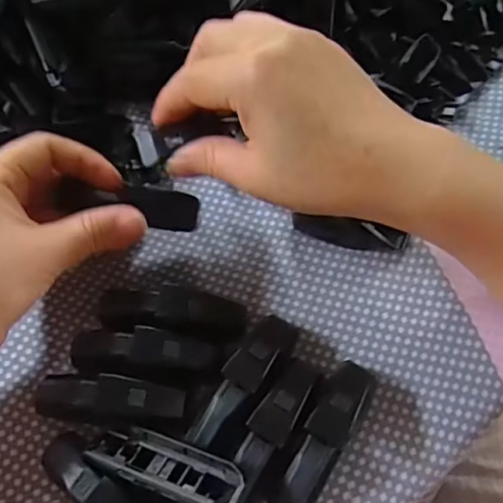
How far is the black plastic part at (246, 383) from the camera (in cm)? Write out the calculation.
Edge pixels: (282, 319), (205, 450)
Real span: about 7.1 cm
Span in pixels = sqrt((282 - 205)^2 + (450 - 319)^2) = 152 px
Focal length: about 520 px
Depth = focal length * real span / span in pixels = 520 * 7.1 / 152 = 24.3 cm
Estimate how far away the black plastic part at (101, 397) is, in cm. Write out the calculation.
Edge pixels: (34, 400), (186, 400)
Real span: about 6.9 cm
Span in pixels = 186 - 34 = 152 px
Depth = focal length * real span / span in pixels = 520 * 6.9 / 152 = 23.6 cm
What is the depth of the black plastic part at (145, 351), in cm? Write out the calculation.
Edge pixels: (71, 350), (221, 352)
Real span: about 7.2 cm
Span in pixels = sqrt((221 - 71)^2 + (352 - 350)^2) = 150 px
Depth = focal length * real span / span in pixels = 520 * 7.2 / 150 = 25.0 cm
